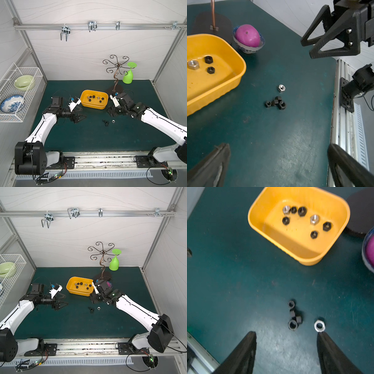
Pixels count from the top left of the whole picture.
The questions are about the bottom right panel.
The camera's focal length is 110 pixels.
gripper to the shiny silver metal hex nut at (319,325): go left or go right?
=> Right
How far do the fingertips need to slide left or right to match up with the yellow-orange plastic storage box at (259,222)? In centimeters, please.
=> Left by 7.8 centimeters
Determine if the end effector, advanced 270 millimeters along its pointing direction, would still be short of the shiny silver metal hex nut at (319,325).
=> No
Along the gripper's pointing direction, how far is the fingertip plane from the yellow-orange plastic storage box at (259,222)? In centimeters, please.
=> 30.3 centimeters
